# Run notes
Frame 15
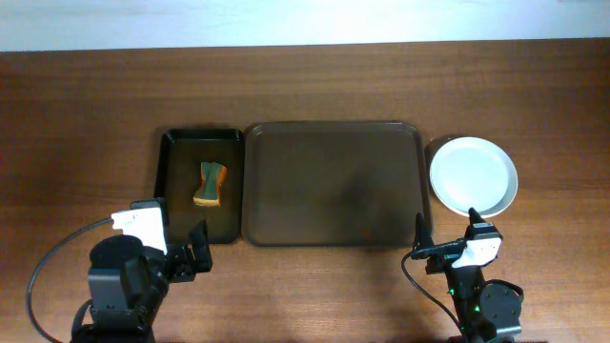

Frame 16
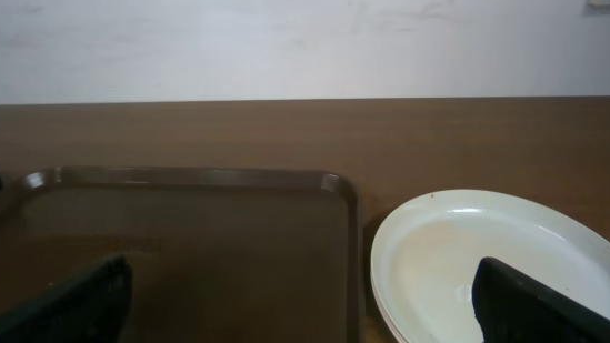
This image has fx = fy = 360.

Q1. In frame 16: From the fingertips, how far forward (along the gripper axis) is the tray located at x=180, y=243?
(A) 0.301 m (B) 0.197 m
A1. B

